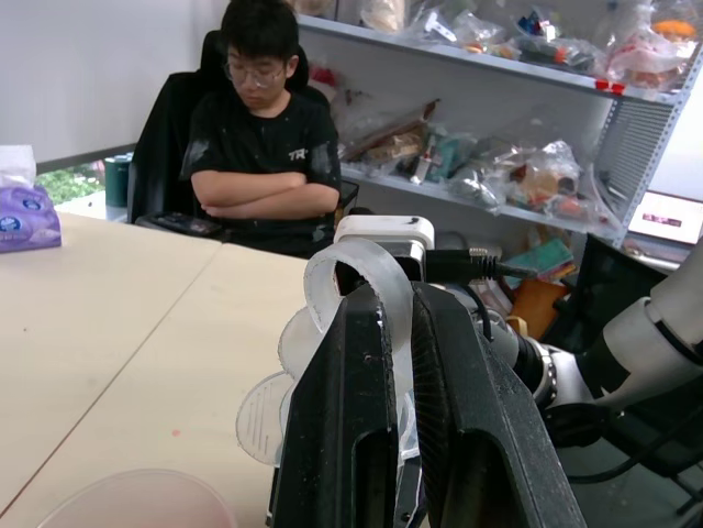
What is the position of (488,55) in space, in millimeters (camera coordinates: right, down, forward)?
(403, -623, 1271)

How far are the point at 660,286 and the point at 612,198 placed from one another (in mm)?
1384

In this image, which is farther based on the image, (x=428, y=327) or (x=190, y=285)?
(x=190, y=285)

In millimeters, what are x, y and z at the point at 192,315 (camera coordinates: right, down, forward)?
(-196, 61, 532)

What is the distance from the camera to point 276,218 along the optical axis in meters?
1.132

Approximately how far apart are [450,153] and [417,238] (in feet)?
4.941

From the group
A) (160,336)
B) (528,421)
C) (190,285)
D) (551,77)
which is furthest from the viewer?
(551,77)

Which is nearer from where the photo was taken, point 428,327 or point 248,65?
point 428,327

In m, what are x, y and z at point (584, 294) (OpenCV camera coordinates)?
(0.609, 0.074, 1.125)

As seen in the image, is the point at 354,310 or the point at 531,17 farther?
the point at 531,17

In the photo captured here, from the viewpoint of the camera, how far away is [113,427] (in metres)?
0.367

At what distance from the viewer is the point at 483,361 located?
69 millimetres

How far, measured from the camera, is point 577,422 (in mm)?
336

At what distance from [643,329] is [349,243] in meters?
0.298

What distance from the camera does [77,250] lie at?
0.612m

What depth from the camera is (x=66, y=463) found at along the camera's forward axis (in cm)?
33.0

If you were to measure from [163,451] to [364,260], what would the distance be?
34.0cm

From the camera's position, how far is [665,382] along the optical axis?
308 mm

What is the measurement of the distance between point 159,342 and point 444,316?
0.463m

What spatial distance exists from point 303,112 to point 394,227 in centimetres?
109.6

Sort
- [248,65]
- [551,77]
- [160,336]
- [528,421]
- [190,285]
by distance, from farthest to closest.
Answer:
[551,77] → [248,65] → [190,285] → [160,336] → [528,421]

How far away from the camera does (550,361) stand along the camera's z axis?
342 millimetres

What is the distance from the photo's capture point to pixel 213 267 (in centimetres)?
64.8
